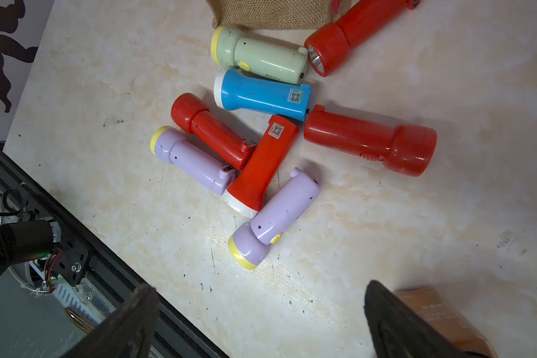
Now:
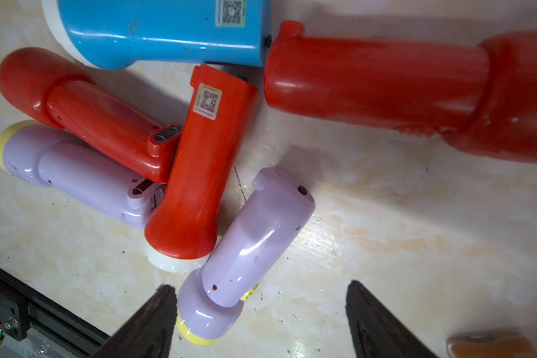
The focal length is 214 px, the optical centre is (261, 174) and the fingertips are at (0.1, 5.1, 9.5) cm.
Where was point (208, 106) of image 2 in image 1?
[276, 132]
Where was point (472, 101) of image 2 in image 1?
[388, 146]
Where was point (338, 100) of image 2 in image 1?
[336, 139]
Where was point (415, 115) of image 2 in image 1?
[368, 149]
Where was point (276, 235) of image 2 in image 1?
[300, 199]
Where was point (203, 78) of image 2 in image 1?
[276, 120]
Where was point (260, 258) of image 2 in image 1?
[289, 211]
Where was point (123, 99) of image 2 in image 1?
[226, 124]
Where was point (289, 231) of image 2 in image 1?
[307, 199]
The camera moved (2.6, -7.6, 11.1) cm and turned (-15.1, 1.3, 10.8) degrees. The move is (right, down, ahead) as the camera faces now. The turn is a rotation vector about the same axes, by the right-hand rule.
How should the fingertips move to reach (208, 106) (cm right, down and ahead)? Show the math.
Match in image 1: (276, 132)
Lens distortion: small
With the camera's turn undone = (276, 132) rotated by (15.1, -1.3, -10.8) degrees = (258, 67)
Parallax in x = 258 − 208 = 50 px
Pixels from centre = 258 − 261 = -3 px
Depth = (focal length × move right − pixels from centre × move ahead) / parallax = (214 × 2.6 − (-3) × 11.1) / 50 = (556.4 − (-33.3)) / 50 = 589.7 / 50 = 11.8 cm
Right of the camera ≈ -2.9 cm
Down from the camera ≈ -3.5 cm
Offset = (right, down, depth) − fingertips = (-2.9, -3.5, 11.8) − (0.1, 5.1, 9.5) = (-3.0, -8.6, 2.3) cm
Would the fingertips close on that exact spot? no
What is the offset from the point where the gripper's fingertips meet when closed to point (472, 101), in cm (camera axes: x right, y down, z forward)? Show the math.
Match in image 1: (388, 146)
Lens distortion: small
With the camera's turn undone = (388, 146) rotated by (15.1, -1.3, -10.8) degrees = (379, 61)
Parallax in x = 379 − 472 = -93 px
Pixels from centre = 379 − 261 = 118 px
Depth = (focal length × move right − pixels from centre × move ahead) / parallax = (214 × 2.6 − 118 × 11.1) / (-93) = (556.4 − 1309.8) / (-93) = -753.4 / (-93) = 8.1 cm
Right of the camera ≈ 8.0 cm
Down from the camera ≈ -2.6 cm
Offset = (right, down, depth) − fingertips = (8.0, -2.6, 8.1) − (0.1, 5.1, 9.5) = (7.9, -7.7, -1.4) cm
Would the fingertips close on that exact spot? no
